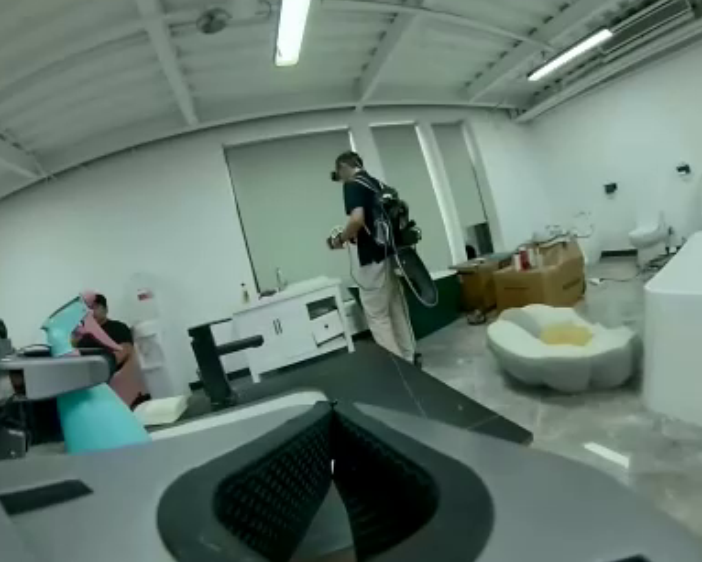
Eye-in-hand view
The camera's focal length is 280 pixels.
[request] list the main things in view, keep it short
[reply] two people, white cabinet, cardboard boxes, flower-shaped cushion, ceiling lights, gripper
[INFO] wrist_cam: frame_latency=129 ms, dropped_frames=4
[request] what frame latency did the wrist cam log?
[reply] The logged frame latency was 129 ms.
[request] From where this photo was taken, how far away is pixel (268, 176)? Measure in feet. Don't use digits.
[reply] Ten feet
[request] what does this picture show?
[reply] A wrist or gripper camera view of a white room where one person stands with a backpack and another sits off to the left.
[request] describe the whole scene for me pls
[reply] It's a bright room with white walls, a ribbed ceiling and tube lights, seen over a grey and black gripper. A person with a backpack and cabled gear stands near a white cabinet, and someone else is seated at the left. Cardboard boxes and a white flower-shaped cushion with a yellow centre are on the right.
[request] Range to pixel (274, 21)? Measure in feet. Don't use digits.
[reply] Five feet
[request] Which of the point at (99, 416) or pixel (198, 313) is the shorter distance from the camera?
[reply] The point at (99, 416)
